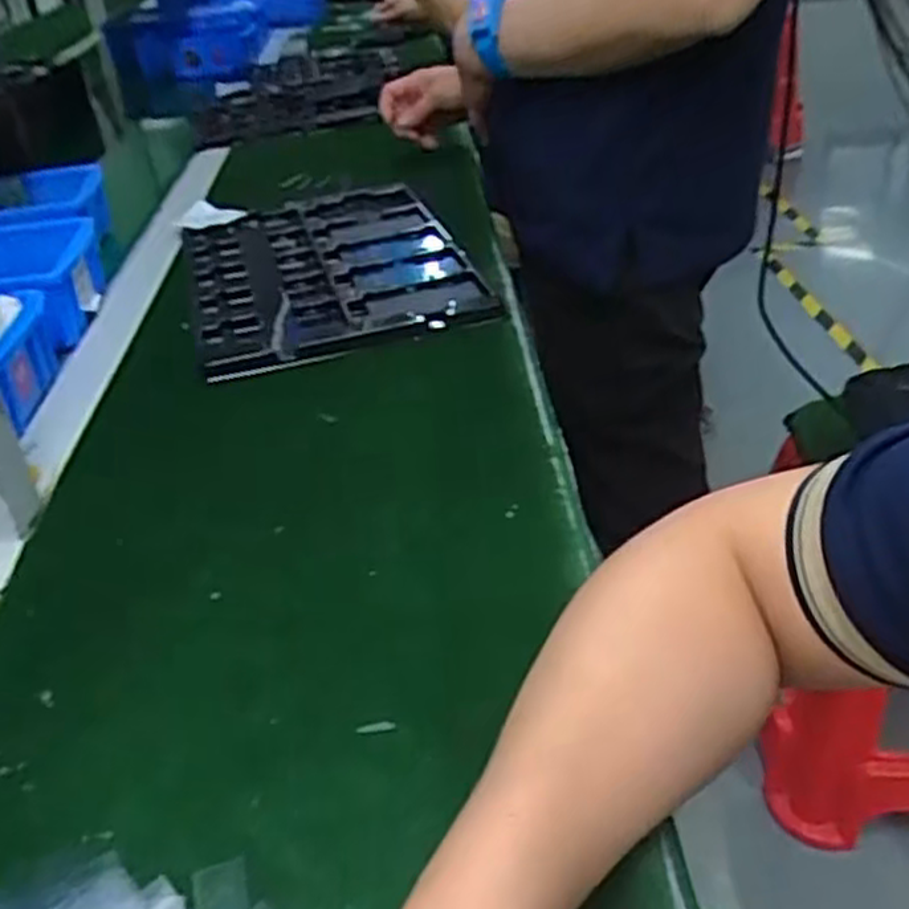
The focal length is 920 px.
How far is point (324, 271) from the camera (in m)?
0.768
